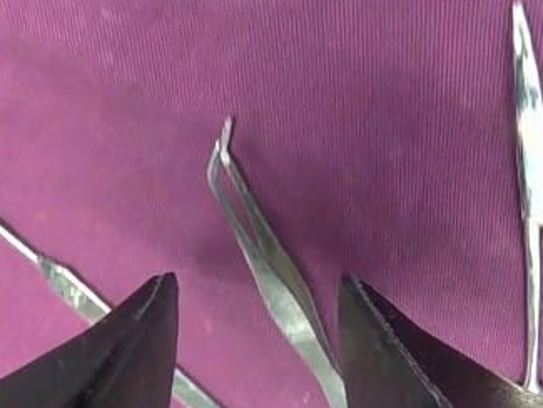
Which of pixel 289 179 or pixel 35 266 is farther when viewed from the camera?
pixel 35 266

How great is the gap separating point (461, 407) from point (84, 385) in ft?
0.154

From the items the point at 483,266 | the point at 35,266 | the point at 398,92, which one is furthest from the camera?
the point at 35,266

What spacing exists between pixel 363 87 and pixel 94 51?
0.053 meters

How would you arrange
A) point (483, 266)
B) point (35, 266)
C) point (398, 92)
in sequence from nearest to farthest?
1. point (398, 92)
2. point (483, 266)
3. point (35, 266)

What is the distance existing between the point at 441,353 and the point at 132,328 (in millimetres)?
49

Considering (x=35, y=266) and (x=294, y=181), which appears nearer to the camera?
(x=294, y=181)

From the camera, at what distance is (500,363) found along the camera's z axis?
6.28 inches

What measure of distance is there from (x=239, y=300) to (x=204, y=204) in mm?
29

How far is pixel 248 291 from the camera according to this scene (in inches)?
6.29

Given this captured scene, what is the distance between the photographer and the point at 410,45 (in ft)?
0.384

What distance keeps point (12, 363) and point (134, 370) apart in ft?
0.374

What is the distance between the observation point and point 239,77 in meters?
0.126

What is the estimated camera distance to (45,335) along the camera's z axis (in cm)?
18.3

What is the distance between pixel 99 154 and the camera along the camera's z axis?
14.3 centimetres

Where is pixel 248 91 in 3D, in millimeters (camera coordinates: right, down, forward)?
(-5, -22, 128)

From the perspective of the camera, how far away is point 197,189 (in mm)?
144

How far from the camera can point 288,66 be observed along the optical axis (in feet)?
0.405

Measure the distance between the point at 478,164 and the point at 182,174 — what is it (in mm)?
61

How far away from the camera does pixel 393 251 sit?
0.145 m

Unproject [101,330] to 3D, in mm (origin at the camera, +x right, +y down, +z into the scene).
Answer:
(-28, 21, 107)

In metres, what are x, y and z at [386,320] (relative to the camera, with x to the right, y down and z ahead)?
(0.020, 0.020, 0.114)
